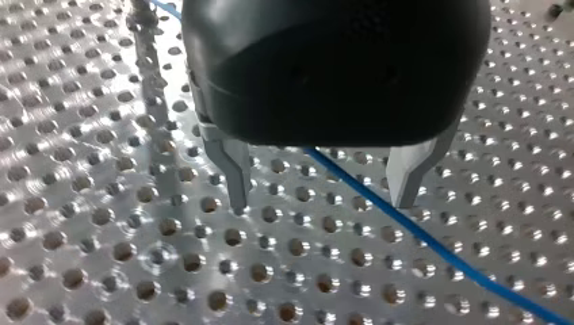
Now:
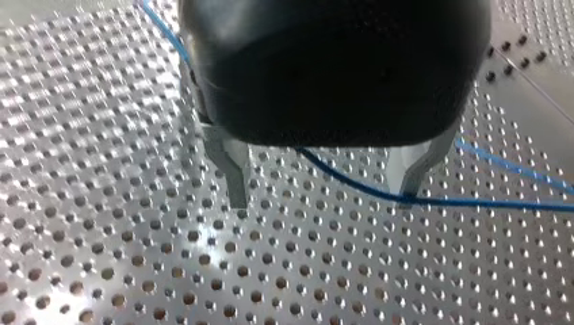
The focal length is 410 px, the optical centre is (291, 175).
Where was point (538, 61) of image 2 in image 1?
out of view
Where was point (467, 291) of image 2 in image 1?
out of view
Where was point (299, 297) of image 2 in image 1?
out of view
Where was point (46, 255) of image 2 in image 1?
out of view
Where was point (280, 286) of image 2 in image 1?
out of view
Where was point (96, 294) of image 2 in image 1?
out of view
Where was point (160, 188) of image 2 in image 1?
[126, 287]
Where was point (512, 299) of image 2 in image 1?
out of view
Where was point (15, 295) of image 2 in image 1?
out of view
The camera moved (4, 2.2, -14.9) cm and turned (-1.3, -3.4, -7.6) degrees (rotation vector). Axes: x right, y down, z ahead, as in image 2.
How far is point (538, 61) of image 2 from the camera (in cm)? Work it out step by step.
Match in image 1: out of view, so can't triangulate
Depth by eye ≈ 47.8 cm
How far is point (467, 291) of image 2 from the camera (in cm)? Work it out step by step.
Match in image 1: out of view, so can't triangulate
Depth by eye ≈ 31.0 cm
